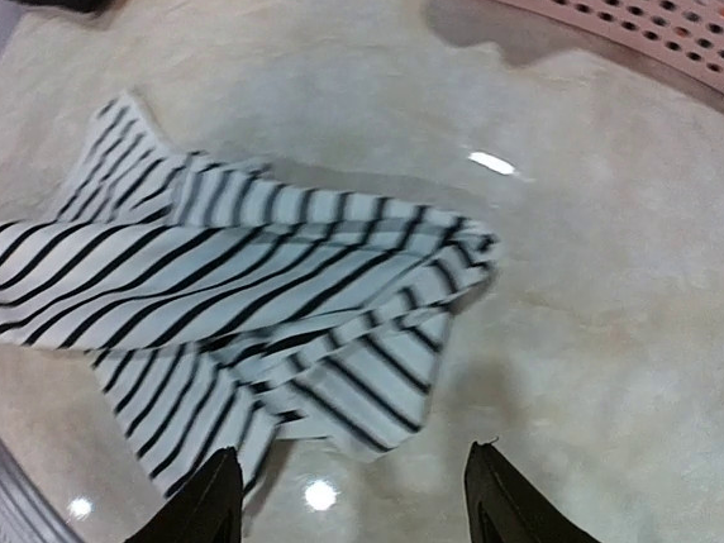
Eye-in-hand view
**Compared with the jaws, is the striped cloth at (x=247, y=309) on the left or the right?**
For the striped cloth at (x=247, y=309), it's left.

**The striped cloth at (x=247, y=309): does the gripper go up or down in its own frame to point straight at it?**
Move the gripper down.

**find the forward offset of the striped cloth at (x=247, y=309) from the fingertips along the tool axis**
Approximately 13.4 cm.

